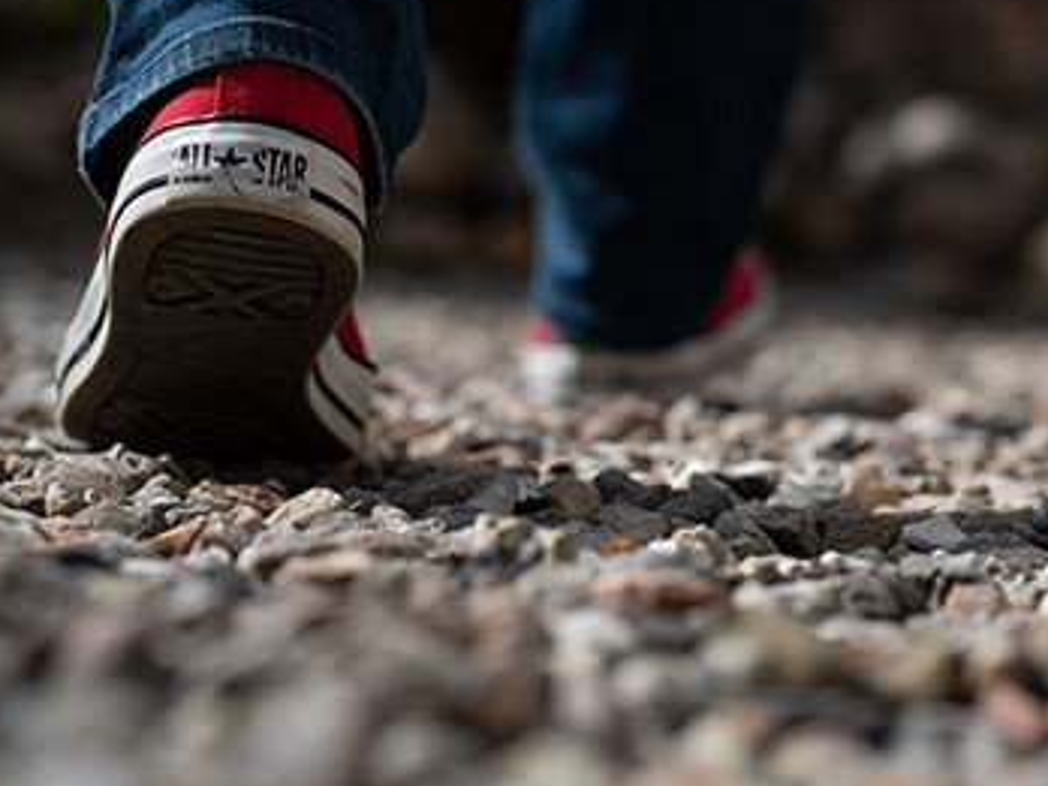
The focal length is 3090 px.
Input: Depth-wise, which is further back, the spot at [736, 161] or the spot at [236, 94]?
Output: The spot at [736, 161] is farther.
Input: How long would a straight line from the sneaker @ [227, 290] to the spot at [552, 97] be? Answer in inches.
Output: About 15.1 inches, straight-line.
Input: Tell me how far into the scene the sneaker @ [227, 290] sits, measured from the camera. Answer in inches.
Output: That's 39.9 inches.
